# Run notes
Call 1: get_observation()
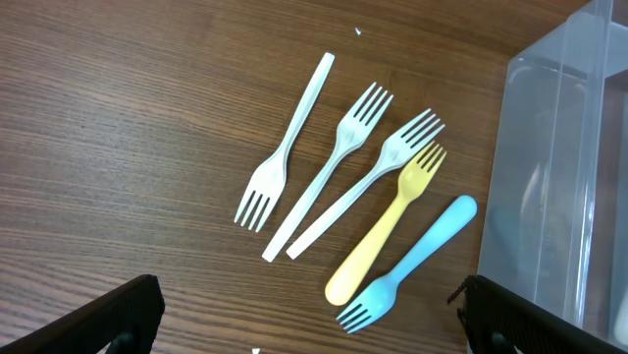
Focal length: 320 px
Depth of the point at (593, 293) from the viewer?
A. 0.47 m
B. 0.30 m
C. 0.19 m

B

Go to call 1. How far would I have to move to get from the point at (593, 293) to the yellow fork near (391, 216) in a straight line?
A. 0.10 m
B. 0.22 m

B

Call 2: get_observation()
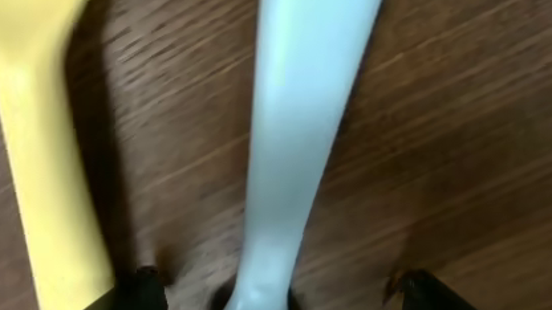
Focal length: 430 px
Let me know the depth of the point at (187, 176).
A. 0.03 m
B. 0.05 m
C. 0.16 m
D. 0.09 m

D

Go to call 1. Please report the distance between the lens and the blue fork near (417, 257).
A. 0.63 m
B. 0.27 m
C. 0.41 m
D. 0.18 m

B

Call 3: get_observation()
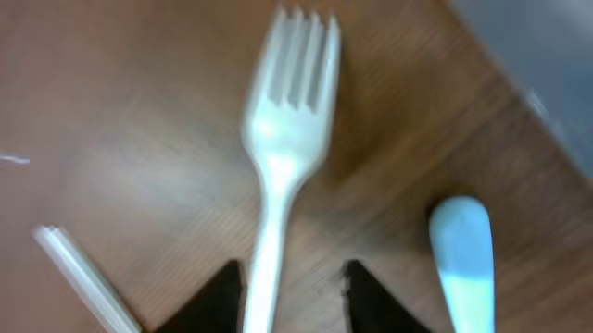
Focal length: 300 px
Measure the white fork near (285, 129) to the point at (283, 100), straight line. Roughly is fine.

0.01 m

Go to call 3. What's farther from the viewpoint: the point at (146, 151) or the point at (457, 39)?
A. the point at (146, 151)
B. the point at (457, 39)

A

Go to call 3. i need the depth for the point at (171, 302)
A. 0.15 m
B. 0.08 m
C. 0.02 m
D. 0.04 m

A

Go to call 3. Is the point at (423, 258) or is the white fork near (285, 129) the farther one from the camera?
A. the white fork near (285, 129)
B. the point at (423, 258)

B

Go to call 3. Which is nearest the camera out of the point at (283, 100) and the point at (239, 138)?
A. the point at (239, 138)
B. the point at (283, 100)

B

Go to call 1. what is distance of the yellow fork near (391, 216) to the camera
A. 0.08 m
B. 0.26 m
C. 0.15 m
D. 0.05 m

B

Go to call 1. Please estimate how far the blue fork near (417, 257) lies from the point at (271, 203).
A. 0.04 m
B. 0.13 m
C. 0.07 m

B

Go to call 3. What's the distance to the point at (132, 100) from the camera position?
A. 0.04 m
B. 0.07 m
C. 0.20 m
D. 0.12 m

D

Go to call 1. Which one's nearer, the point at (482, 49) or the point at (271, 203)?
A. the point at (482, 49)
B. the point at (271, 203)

B

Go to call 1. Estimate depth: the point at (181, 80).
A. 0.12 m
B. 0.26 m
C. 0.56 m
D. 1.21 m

B

